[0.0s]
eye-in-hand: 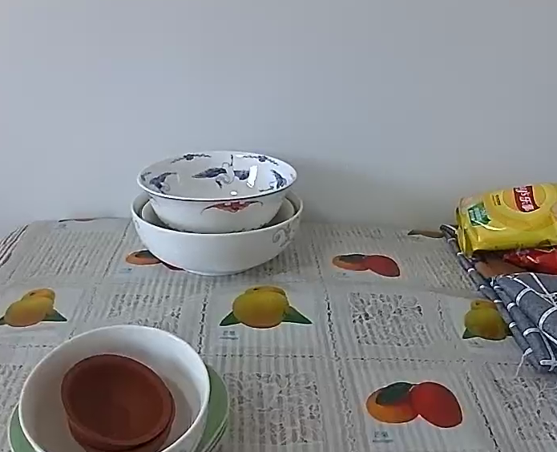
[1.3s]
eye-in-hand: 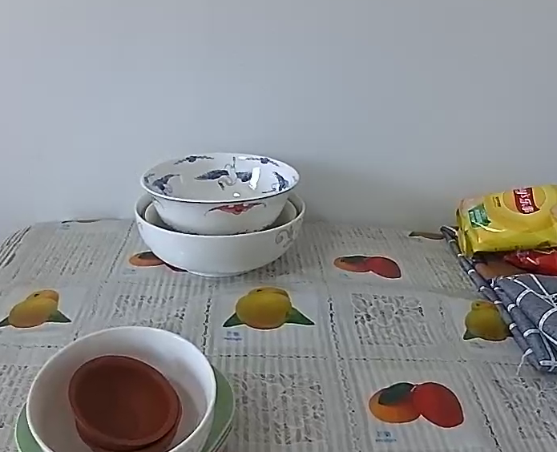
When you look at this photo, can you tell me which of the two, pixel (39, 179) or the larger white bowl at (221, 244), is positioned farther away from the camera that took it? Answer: pixel (39, 179)
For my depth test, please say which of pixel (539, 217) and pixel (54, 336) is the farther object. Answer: pixel (539, 217)
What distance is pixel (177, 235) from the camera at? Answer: 19.3 inches
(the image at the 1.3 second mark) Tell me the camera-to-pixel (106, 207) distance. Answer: 26.8 inches
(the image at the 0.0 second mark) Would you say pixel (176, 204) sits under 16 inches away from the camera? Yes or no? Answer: no
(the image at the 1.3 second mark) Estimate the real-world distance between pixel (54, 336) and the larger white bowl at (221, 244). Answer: 7.4 inches
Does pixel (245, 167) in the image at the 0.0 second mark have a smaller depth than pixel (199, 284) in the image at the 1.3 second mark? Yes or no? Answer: no
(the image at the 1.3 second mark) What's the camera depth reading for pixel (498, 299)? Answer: 20.9 inches
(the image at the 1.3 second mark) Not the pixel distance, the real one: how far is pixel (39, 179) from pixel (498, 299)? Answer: 24.7 inches
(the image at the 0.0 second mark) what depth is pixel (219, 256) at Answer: 19.8 inches
